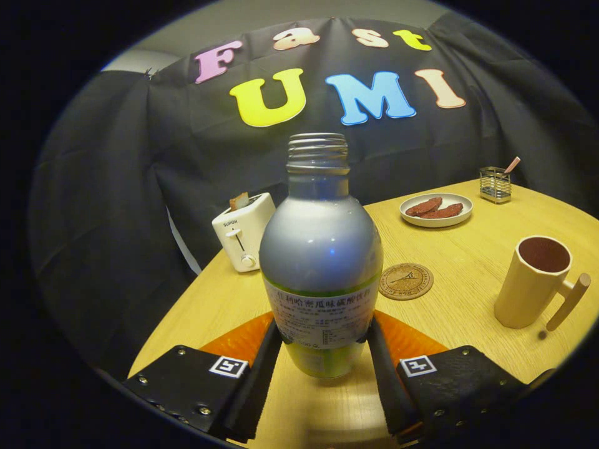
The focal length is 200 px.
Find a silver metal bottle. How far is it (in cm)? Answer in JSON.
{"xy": [321, 256], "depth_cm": 7.8}
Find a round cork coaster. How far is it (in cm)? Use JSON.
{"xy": [407, 278], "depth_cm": 30.3}
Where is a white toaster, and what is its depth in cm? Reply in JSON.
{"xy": [241, 223], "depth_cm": 39.0}
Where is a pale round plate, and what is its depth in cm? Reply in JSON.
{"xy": [452, 198], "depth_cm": 52.2}
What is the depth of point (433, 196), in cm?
56.8
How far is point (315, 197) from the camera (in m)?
0.08
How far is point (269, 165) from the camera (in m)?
0.71
